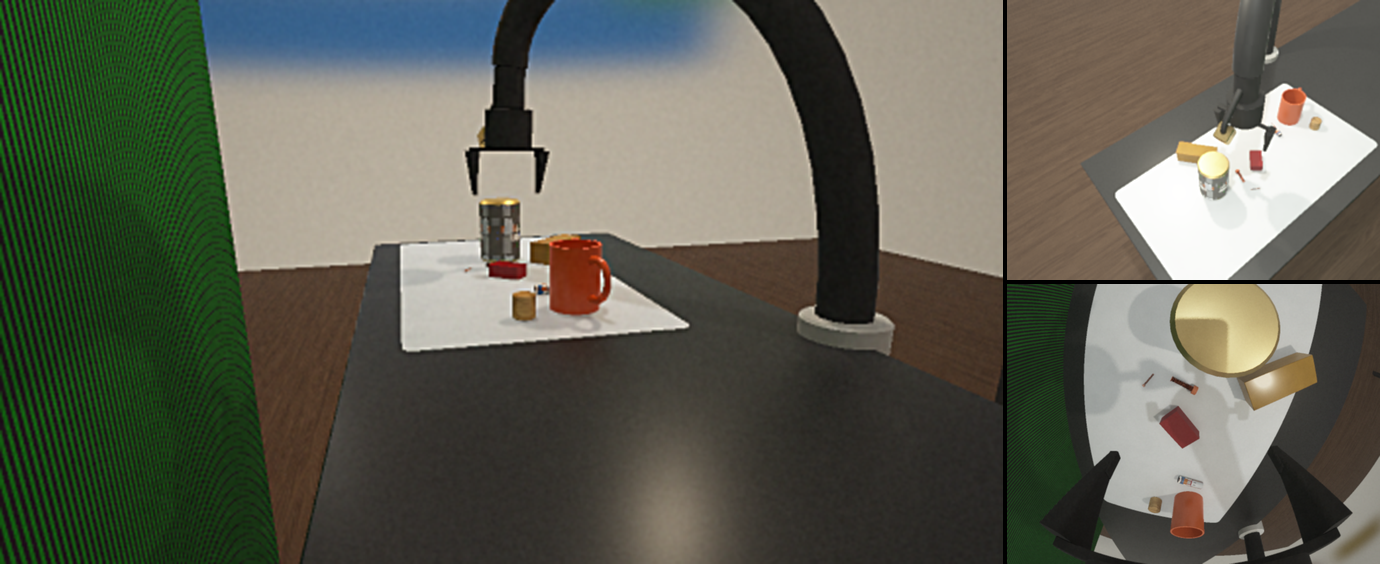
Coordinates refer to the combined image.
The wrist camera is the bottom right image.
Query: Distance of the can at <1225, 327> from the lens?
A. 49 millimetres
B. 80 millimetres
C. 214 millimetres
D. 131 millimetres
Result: B.
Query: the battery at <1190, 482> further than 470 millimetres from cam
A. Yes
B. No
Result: B.
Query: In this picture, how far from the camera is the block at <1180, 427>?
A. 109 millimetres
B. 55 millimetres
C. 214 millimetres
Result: C.
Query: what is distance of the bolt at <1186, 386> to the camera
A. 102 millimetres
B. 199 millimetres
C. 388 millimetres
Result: B.
